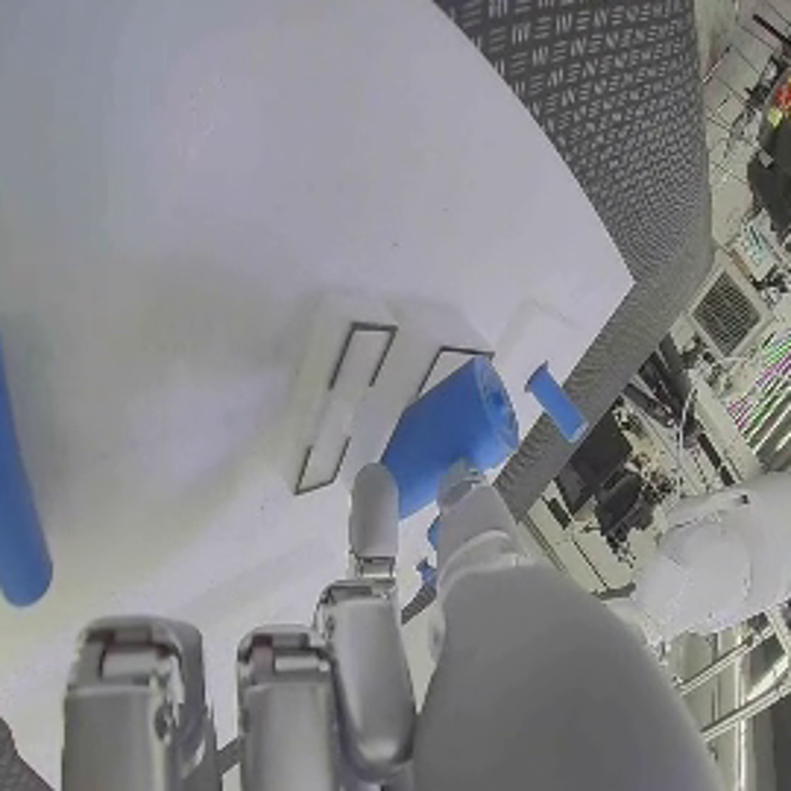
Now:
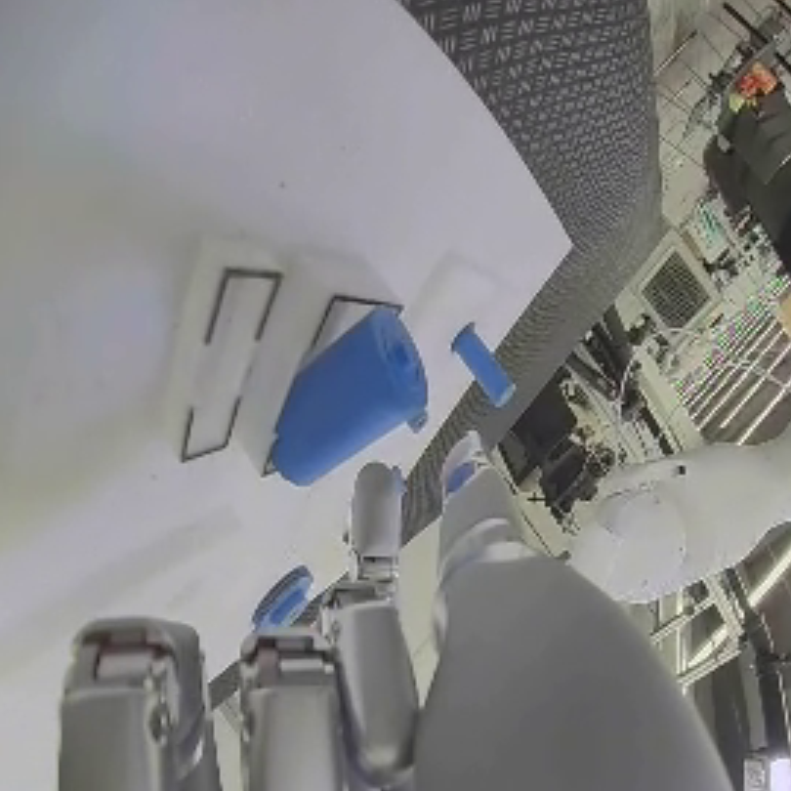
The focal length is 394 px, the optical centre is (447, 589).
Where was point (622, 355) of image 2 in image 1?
[680, 383]
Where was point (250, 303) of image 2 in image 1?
[368, 353]
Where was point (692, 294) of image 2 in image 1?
[743, 314]
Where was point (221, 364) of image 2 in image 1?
[334, 407]
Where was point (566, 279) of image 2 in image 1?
[629, 313]
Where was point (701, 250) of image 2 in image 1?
[749, 268]
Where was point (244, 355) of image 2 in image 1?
[357, 400]
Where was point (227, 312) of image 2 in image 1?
[348, 361]
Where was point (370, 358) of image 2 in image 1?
[470, 404]
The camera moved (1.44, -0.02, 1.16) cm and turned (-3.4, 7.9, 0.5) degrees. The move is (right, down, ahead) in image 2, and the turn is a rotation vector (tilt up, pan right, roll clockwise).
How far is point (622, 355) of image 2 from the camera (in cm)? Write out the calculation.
Same point in image 1: (680, 383)
Lens distortion: too large to triangulate
Depth by eye ≈ 66.9 cm
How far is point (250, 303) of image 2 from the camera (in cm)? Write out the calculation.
Same point in image 1: (368, 353)
Lens distortion: too large to triangulate
Depth by eye ≈ 8.5 cm
